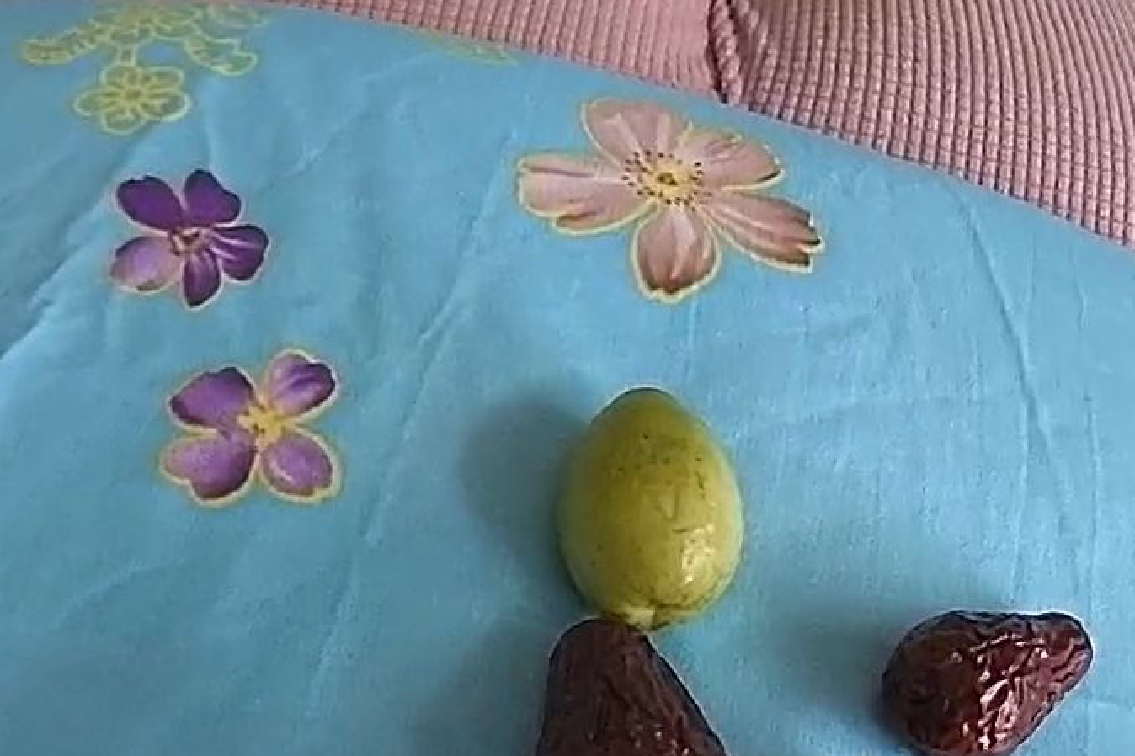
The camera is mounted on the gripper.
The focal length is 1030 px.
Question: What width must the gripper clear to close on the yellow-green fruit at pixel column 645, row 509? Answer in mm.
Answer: About 38 mm

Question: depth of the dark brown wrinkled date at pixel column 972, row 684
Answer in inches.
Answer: About 7.3 in

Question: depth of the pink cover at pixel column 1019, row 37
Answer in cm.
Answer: About 38.9 cm

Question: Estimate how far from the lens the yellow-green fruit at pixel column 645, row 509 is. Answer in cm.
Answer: About 20.2 cm

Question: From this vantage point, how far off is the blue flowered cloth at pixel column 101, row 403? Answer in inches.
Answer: About 9.0 in

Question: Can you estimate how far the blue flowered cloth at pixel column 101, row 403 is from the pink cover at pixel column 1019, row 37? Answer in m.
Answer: About 0.423 m

